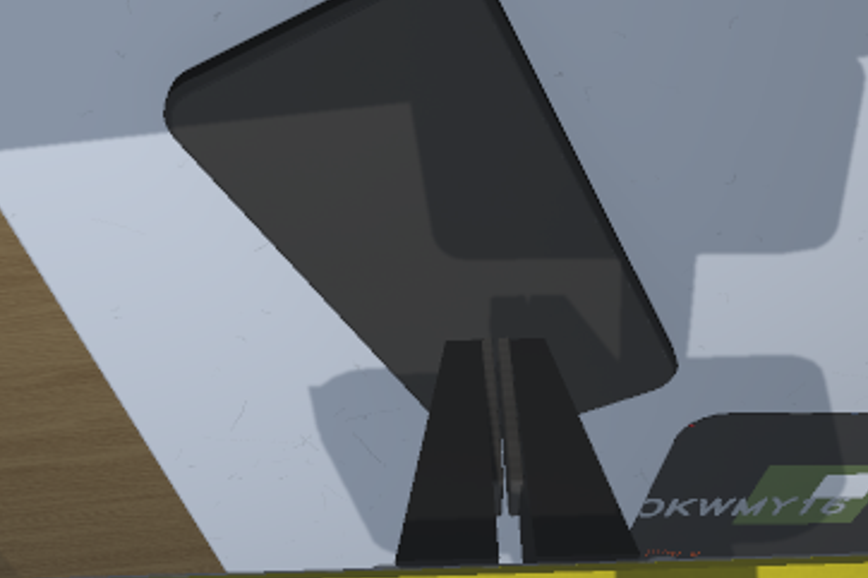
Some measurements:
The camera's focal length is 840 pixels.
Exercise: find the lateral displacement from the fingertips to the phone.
Left 0.012 metres.
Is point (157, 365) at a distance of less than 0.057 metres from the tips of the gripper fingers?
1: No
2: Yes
1
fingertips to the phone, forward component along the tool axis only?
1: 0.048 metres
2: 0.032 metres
1
